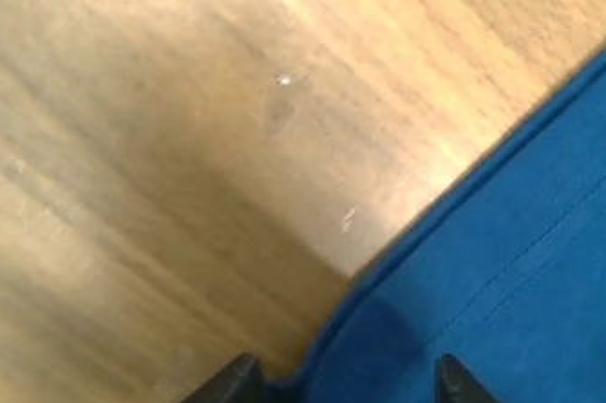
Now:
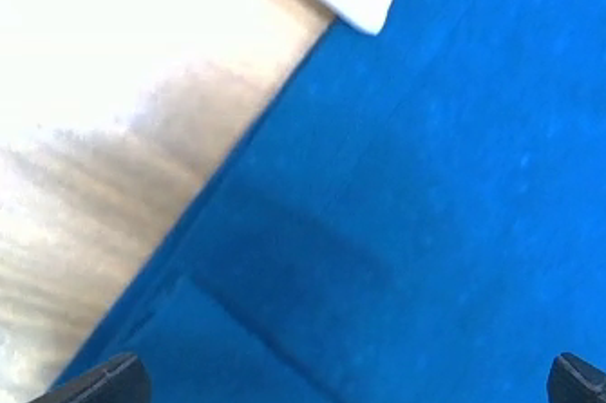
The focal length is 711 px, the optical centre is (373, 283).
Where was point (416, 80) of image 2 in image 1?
out of view
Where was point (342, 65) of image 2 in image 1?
out of view
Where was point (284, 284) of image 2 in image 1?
out of view
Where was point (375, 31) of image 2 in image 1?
out of view
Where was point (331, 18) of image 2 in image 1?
out of view
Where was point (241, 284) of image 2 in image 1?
out of view
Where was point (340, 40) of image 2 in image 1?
out of view
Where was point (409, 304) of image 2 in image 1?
out of view
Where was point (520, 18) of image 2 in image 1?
out of view
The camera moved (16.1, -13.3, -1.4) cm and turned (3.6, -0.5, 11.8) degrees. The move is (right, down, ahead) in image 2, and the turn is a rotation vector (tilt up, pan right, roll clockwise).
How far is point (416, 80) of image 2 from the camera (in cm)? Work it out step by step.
Match in image 1: out of view, so can't triangulate
Depth ≈ 18.0 cm
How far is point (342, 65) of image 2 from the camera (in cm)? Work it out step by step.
Match in image 1: out of view, so can't triangulate
Depth ≈ 17.4 cm
